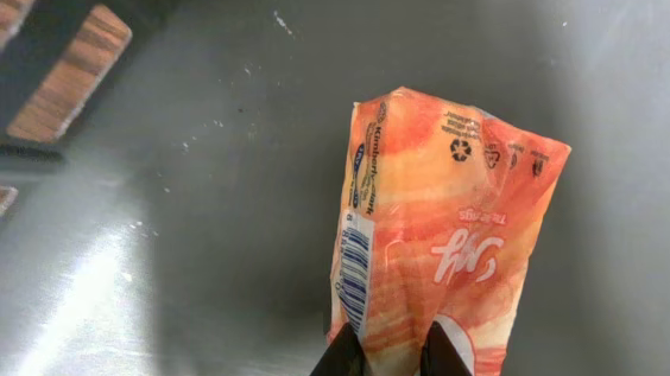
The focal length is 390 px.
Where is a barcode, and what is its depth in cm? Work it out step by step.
Location: (358, 227)
Endpoints: (350, 324), (358, 214)
Size in pixels = √((358 − 350)² + (324 − 214)²) = 110 px
True size ≈ 2.3 cm
Depth = focal length × true size ÷ size in pixels = 390 × 2.3 ÷ 110 = 8.2 cm
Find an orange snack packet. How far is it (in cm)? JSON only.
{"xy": [453, 173], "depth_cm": 7.6}
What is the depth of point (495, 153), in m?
0.081
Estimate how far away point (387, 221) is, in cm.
7.3
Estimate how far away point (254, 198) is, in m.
0.101
